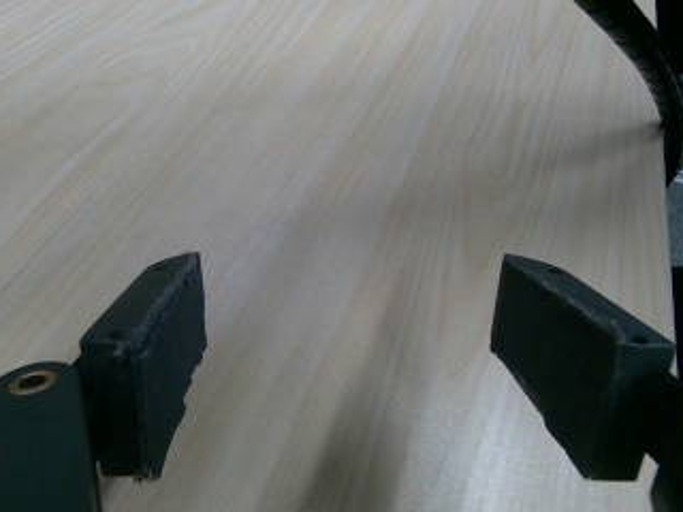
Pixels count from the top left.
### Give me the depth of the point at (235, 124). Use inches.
around 7.9 inches

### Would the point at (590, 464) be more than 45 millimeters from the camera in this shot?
yep

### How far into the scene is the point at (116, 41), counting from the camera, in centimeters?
around 22.6 centimeters

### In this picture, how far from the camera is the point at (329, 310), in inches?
around 6.1 inches

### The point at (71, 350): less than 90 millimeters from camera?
nope

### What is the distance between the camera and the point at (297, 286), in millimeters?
around 158 millimeters

